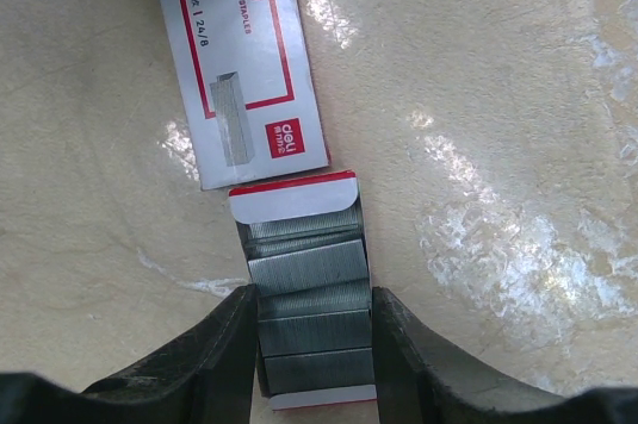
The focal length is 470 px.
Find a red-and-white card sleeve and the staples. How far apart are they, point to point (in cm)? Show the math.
Red-and-white card sleeve: pixel (241, 68), depth ≈ 13.4 cm
Staples: pixel (308, 261), depth ≈ 14.0 cm
Offset across the image ≈ 5.9 cm
Depth offset = 14.0 − 13.4 = 0.6 cm
Total distance = √(offset across the image² + depth offset²) = √(5.9² + 0.6²) = 5.9 cm
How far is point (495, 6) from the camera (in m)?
0.136
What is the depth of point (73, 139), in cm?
15.3
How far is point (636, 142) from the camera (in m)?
0.139
